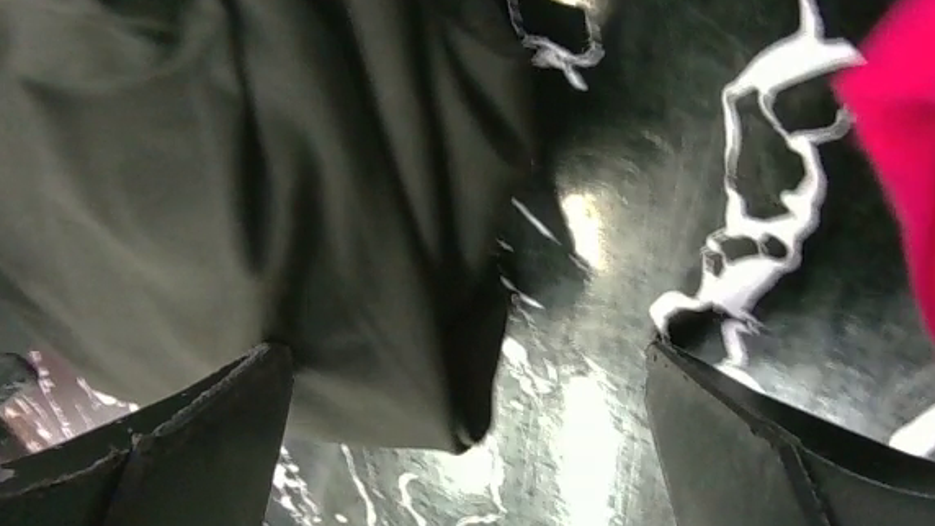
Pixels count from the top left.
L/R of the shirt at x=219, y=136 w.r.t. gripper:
Left.
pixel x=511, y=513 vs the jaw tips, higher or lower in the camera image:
Lower.
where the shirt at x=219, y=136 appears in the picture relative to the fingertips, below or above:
Above.
